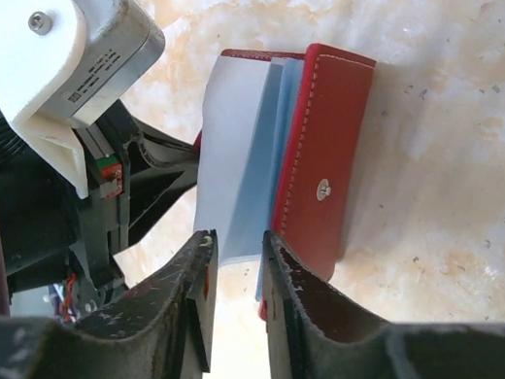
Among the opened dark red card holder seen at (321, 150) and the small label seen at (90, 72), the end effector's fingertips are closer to the opened dark red card holder.
